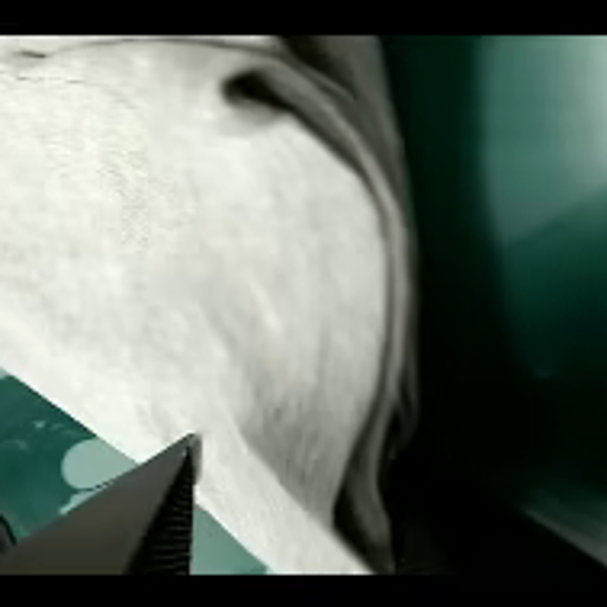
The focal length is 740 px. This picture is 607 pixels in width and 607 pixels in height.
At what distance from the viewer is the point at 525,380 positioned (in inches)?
4.78

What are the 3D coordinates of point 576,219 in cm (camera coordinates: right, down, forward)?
(4.0, -1.2, 11.2)

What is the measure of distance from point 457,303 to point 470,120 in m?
0.03

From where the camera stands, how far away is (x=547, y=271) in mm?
112

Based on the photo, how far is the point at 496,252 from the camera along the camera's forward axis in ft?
0.38

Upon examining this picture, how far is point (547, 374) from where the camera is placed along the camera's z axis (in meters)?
0.12

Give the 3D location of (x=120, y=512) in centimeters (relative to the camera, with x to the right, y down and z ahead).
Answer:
(-3.1, 3.5, 12.0)

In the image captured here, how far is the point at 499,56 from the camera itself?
0.359 feet

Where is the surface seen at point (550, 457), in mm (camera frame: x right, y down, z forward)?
(42, 26, 126)

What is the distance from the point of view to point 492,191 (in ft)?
0.37

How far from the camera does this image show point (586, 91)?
104mm

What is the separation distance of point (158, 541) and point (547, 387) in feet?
0.23

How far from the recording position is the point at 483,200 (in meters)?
0.11

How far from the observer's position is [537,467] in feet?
0.42

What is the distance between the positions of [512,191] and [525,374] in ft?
0.10

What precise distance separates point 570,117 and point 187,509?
0.326 ft
